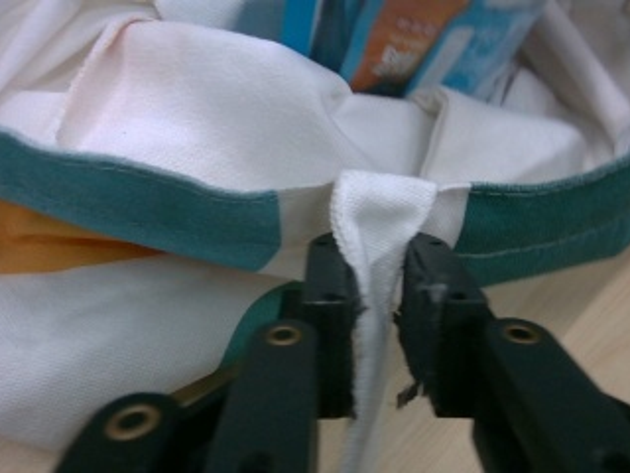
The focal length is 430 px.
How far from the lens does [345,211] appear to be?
0.10 m

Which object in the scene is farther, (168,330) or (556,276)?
(556,276)

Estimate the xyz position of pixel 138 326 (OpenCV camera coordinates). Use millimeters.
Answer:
(-48, 24, 118)

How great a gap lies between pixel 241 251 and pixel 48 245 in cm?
5.4

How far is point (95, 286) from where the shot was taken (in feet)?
0.40

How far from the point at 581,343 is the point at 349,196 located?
15.0 centimetres

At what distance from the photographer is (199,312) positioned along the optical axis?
0.13 meters

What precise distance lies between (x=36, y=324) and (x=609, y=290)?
235mm

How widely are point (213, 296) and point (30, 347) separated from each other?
0.05 m

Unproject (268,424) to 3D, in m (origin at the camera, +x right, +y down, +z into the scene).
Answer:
(-0.006, 0.023, 0.052)

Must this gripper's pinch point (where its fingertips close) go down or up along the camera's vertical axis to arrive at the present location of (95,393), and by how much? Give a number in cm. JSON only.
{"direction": "down", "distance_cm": 3.1}

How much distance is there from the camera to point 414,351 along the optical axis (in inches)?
3.30

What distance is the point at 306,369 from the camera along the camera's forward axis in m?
0.06

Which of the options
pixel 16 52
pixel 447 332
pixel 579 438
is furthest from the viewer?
pixel 16 52

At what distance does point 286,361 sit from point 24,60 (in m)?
0.19

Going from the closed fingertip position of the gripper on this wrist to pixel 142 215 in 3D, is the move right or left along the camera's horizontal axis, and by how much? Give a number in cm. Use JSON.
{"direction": "left", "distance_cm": 5.7}

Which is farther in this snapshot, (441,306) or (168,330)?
(168,330)

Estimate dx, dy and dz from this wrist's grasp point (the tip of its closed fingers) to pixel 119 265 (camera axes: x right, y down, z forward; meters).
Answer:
(-0.076, 0.002, 0.019)

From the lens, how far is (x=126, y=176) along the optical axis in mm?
94

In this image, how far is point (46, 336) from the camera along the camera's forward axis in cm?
10.8

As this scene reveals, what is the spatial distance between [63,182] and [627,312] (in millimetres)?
235

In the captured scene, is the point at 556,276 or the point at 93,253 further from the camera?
the point at 556,276

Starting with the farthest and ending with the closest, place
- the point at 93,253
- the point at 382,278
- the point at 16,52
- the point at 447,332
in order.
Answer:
1. the point at 16,52
2. the point at 93,253
3. the point at 382,278
4. the point at 447,332

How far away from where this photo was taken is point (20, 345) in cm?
10.6

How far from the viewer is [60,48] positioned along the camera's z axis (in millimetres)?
184

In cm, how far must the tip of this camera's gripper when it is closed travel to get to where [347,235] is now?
2.0

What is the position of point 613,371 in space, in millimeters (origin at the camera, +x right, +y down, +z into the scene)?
(130, 59, 177)
